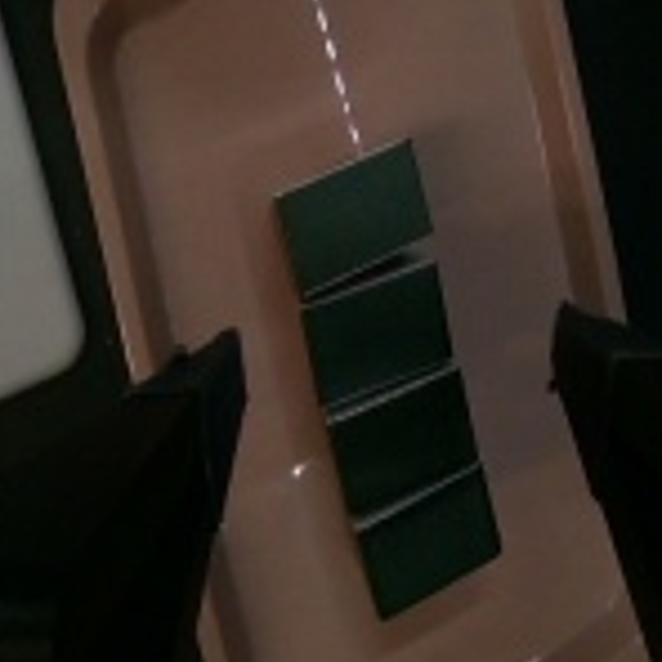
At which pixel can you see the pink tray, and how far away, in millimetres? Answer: column 284, row 15, 214 millimetres
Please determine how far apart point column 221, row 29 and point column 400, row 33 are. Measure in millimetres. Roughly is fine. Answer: About 56 millimetres apart.
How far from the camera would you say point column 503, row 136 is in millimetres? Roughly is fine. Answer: 228 millimetres or so.
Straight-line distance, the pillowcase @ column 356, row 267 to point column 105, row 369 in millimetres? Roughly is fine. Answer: No pillowcase in view, so I can't say.
